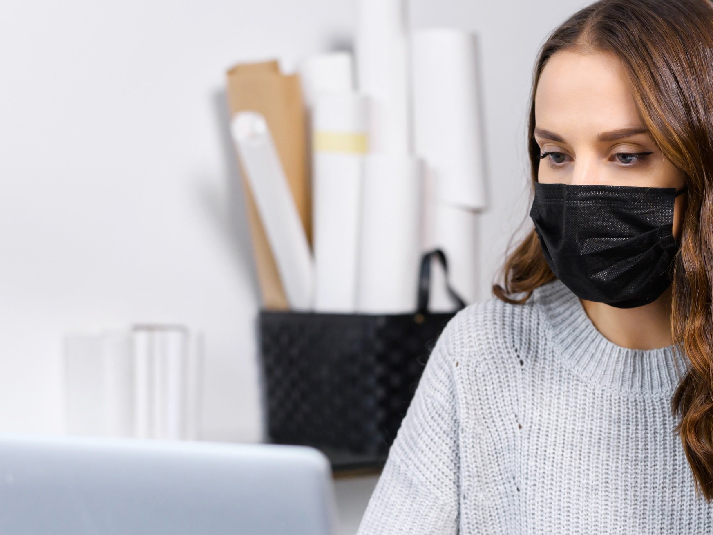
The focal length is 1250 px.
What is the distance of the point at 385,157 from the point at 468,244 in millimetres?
233

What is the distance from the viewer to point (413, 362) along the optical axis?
1927 mm

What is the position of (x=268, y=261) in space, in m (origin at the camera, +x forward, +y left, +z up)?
(2.09, 0.14, 0.01)

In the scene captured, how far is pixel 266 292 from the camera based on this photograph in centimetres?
210

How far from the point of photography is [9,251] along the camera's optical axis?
196 centimetres

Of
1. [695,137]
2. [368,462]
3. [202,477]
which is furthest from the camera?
[368,462]

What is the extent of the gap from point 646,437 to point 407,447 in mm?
235

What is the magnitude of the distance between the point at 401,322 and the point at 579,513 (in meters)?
0.79

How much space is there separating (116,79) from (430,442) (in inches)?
41.5

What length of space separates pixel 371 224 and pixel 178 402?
412 mm

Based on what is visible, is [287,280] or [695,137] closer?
[695,137]

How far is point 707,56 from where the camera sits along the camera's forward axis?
1.06 meters

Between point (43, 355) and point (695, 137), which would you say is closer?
point (695, 137)

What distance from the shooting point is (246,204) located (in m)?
2.16

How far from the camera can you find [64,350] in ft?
6.56

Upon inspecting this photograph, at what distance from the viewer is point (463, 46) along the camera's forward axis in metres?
2.14

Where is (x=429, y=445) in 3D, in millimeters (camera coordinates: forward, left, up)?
(1222, -72, -175)

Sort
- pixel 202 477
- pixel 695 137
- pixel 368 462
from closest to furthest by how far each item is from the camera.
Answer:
pixel 202 477
pixel 695 137
pixel 368 462

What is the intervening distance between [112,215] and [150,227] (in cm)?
7

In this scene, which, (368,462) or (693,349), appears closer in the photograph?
(693,349)

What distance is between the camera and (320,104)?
6.62 ft

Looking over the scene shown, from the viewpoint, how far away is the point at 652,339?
1197 mm

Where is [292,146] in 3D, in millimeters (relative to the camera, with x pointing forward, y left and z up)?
(2043, 100, 192)
